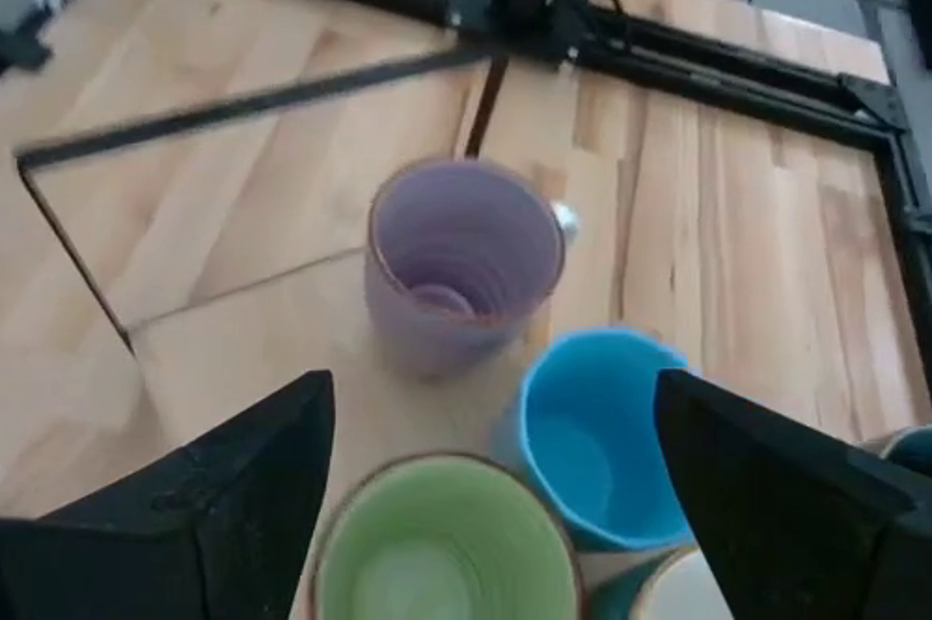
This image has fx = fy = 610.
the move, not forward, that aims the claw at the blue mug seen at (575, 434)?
right: 6.0 cm, down: 13.4 cm
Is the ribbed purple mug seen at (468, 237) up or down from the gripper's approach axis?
down
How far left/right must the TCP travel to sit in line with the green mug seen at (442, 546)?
left: 1.2 cm
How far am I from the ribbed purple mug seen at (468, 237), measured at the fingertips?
approx. 21.3 cm
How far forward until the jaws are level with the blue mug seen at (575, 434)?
approx. 18.3 cm
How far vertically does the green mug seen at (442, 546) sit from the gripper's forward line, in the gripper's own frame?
down: 15.8 cm
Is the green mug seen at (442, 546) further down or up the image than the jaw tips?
down
